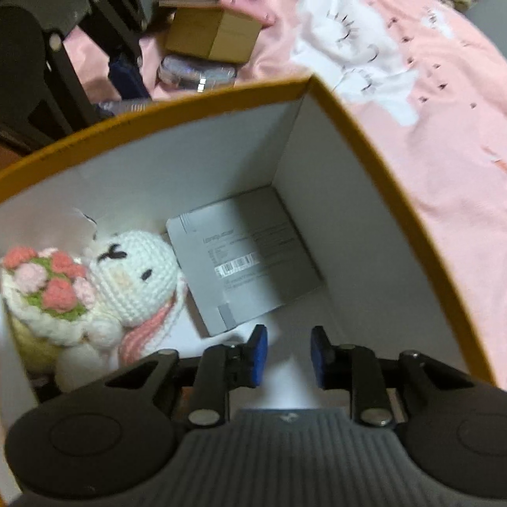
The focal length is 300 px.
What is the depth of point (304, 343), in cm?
18.1
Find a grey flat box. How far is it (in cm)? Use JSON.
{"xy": [249, 266], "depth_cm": 17.3}
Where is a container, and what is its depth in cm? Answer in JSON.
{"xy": [380, 248], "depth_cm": 12.9}
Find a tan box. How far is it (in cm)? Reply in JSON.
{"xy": [214, 35], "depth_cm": 17.1}
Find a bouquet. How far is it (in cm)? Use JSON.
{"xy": [56, 291], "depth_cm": 9.5}
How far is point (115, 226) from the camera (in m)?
0.143
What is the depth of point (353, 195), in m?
0.129
